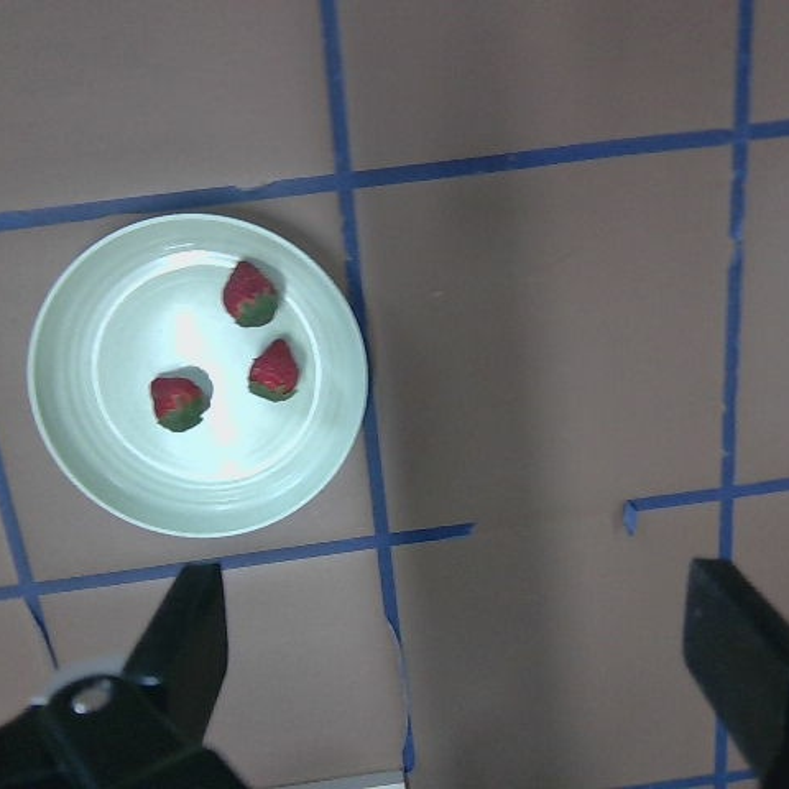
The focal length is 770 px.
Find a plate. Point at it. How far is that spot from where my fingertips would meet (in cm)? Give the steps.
Where the fingertips would meet: pixel (454, 578), depth ≈ 15.9 cm
Plate: pixel (135, 313), depth ≈ 46.0 cm
Ahead = object depth − fingertip depth = 46.0 − 15.9 = 30.1 cm
Right of the fingertips ≈ -16.9 cm
Down from the fingertips ≈ -8.6 cm
Total distance = √(ahead² + right² + down²) = √(30.1² + (-16.9)² + (-8.6)²) = 35.6 cm
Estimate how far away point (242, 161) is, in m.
0.45
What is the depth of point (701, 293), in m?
0.49
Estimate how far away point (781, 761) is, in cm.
8.4
